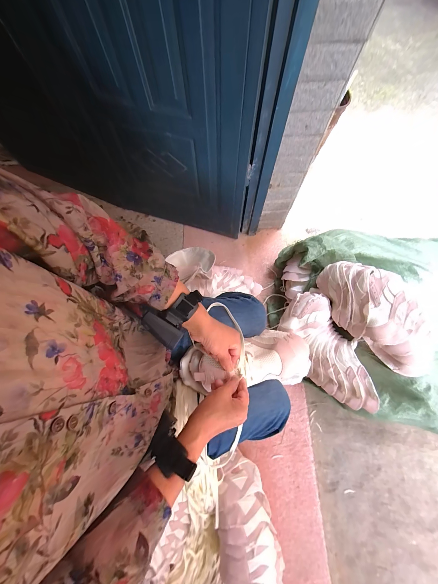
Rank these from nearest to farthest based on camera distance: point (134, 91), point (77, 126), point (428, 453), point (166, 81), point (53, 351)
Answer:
point (53, 351) → point (166, 81) → point (134, 91) → point (77, 126) → point (428, 453)

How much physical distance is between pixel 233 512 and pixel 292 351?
0.550m

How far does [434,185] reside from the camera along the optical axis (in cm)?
144.4

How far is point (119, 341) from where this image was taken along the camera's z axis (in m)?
0.314

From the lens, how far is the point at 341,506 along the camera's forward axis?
0.747 meters

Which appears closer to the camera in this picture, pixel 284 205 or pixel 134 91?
pixel 134 91

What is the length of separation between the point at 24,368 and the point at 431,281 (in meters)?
1.044

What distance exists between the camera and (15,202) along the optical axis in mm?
185

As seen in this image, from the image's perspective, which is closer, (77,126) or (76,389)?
(76,389)

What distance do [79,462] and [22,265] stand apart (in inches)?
7.02

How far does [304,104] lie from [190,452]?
31.50 inches

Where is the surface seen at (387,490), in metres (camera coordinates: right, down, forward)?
(0.608, 0.718, 0.771)

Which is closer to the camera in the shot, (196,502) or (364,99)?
(196,502)

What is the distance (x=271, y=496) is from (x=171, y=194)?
1.184 metres

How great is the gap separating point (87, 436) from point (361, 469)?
100.5cm

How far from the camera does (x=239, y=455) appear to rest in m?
0.709

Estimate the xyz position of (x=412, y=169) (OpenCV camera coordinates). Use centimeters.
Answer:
(136.0, -86.0, 149.7)

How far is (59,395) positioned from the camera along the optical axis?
189mm

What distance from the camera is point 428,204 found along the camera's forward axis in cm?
141.6

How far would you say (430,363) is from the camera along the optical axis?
609 millimetres

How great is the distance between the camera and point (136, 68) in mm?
484

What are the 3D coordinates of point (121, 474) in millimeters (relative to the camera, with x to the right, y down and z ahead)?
(-111, 207, 242)

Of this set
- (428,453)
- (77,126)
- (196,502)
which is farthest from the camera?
(428,453)
